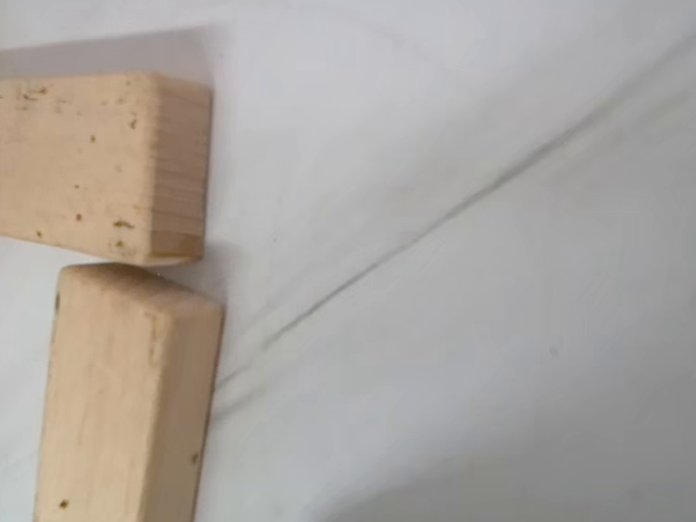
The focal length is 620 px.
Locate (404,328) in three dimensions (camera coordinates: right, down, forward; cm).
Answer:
(0.8, 0.9, 8.9)

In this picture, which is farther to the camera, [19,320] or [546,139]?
[19,320]

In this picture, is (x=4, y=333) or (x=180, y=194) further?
(x=4, y=333)

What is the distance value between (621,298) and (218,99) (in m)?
0.067

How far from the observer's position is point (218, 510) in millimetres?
110

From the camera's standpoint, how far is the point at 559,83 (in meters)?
0.078

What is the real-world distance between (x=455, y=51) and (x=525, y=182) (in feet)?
0.061

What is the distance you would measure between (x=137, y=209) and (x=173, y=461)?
4.0 cm

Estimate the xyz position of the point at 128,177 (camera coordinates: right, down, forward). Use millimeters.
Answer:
(-36, -13, 97)

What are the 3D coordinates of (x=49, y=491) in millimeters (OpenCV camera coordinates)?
(-55, 39, 107)

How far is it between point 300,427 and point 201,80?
0.057m

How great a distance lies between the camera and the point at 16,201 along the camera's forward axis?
0.374 ft

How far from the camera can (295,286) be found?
0.098 metres

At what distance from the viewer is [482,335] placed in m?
0.084

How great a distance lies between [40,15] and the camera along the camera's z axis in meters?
0.129

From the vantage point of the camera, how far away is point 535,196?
80 millimetres

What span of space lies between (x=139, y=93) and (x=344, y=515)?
0.069m

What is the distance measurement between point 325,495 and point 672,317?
5.5 cm

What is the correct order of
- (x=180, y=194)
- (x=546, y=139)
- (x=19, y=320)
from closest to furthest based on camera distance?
(x=546, y=139) < (x=180, y=194) < (x=19, y=320)

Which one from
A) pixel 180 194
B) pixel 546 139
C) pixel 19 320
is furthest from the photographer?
pixel 19 320

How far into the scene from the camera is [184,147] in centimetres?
10.0

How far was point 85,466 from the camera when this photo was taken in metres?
0.102

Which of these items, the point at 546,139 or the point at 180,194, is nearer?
the point at 546,139
